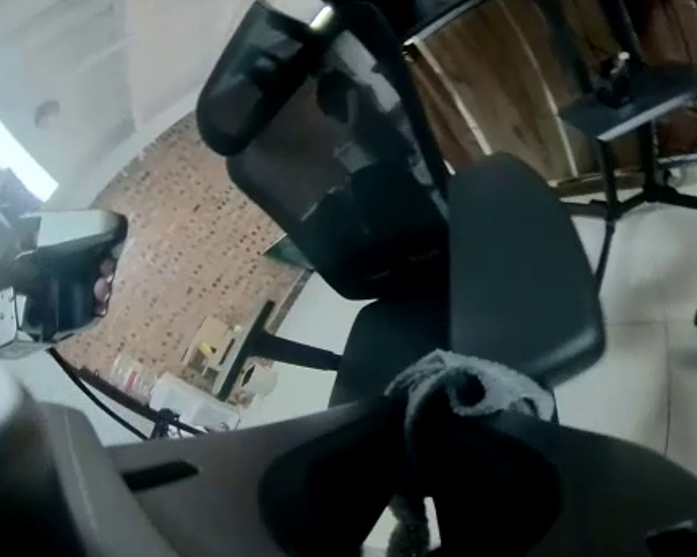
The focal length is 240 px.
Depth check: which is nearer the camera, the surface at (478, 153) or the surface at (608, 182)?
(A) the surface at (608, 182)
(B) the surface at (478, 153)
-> A
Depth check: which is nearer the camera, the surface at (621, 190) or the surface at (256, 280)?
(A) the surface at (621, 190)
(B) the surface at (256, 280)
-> A
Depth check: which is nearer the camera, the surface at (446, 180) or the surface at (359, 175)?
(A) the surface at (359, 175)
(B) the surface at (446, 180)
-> B
